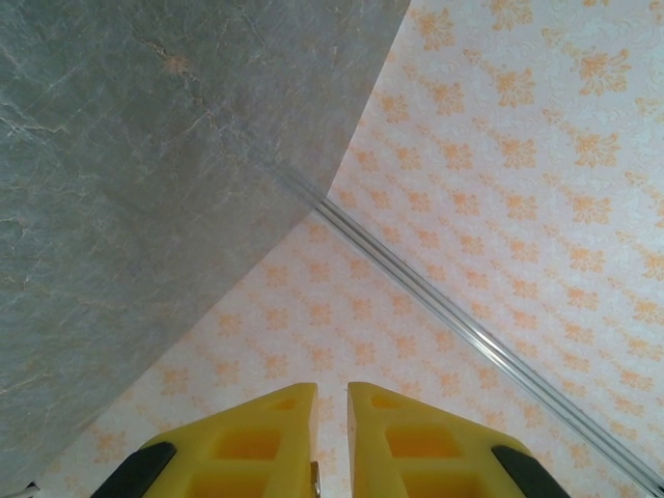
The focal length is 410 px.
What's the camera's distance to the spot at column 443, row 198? Approximately 71.6 cm
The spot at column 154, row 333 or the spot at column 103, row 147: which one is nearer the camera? The spot at column 103, row 147
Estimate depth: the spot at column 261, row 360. Approximately 80.4 cm
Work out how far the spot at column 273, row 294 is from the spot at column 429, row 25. Approximately 56.9 cm
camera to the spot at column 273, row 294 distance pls Approximately 86.4 cm
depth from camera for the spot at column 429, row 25 Approximately 51.8 cm
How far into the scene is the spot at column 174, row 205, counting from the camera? Approximately 36.0 cm
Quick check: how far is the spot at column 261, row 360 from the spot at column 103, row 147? Approximately 63.0 cm
